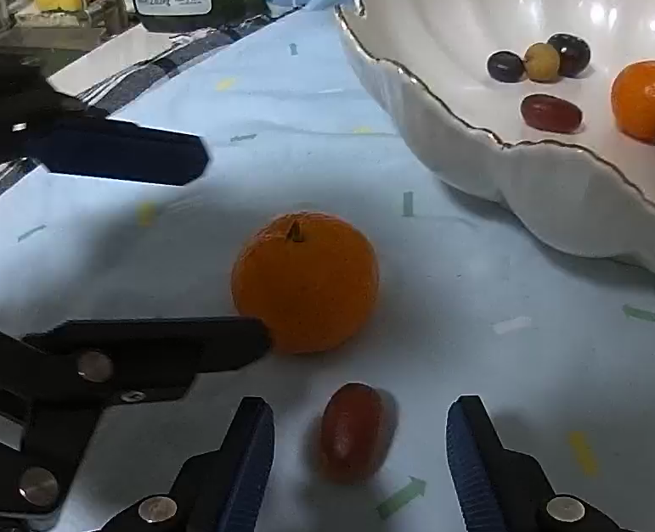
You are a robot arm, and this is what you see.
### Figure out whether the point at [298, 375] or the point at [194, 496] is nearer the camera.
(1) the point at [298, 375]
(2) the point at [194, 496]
(2) the point at [194, 496]

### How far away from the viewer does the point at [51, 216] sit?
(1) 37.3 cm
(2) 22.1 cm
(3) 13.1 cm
(2) 22.1 cm

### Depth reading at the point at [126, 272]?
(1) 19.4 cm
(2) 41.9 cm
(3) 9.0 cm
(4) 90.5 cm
(1) 19.4 cm

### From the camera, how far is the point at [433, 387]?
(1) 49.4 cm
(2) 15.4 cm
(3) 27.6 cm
(2) 15.4 cm

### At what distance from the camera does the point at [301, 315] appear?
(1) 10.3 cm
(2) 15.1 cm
(2) 15.1 cm

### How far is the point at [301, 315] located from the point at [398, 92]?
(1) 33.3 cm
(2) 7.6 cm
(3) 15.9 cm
(2) 7.6 cm

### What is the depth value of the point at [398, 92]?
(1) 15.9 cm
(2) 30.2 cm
(1) 15.9 cm

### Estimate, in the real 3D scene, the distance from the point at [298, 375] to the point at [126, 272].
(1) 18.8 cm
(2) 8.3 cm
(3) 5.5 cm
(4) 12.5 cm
(2) 8.3 cm

